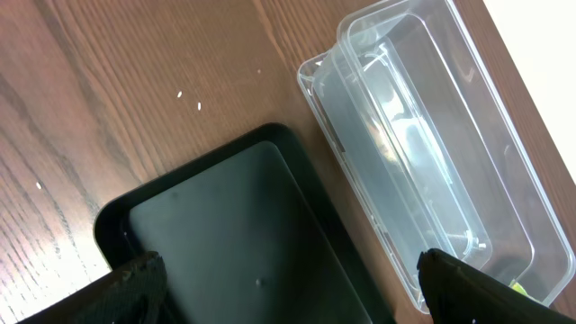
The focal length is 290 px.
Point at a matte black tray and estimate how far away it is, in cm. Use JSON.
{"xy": [235, 216], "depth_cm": 29.2}
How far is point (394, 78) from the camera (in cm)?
36.7
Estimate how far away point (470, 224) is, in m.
0.372
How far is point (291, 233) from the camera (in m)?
0.308
